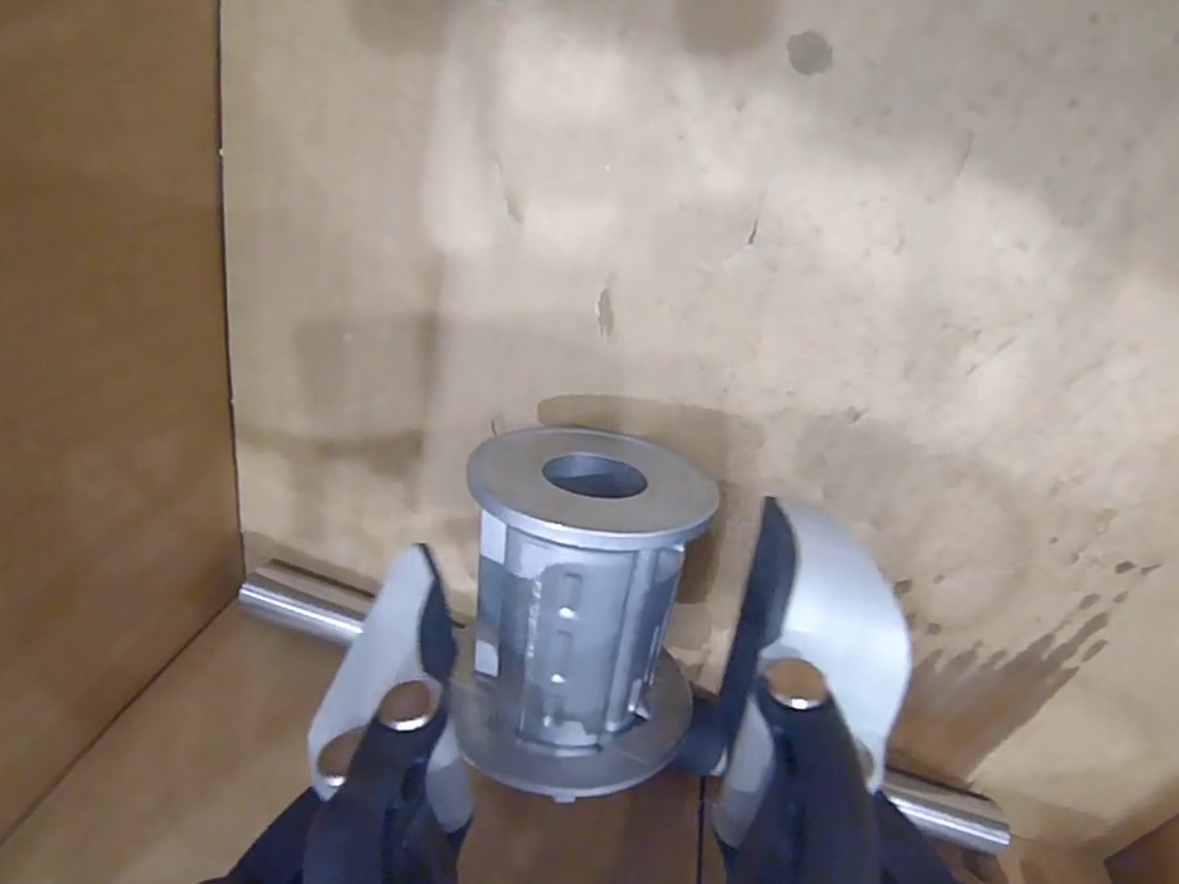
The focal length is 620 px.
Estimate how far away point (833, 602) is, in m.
0.098
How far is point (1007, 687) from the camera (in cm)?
16.0
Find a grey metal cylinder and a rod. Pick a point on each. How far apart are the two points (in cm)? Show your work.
Grey metal cylinder: at (588, 518), depth ≈ 10.2 cm
Rod: at (281, 592), depth ≈ 16.7 cm
Difference in the image plane ≈ 8.8 cm
Depth difference = 16.7 - 10.2 = 6.5 cm
Total distance = sqrt(difference in the image plane^2 + depth difference^2) = sqrt(8.8^2 + 6.5^2) = 10.9 cm
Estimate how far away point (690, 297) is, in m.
0.117
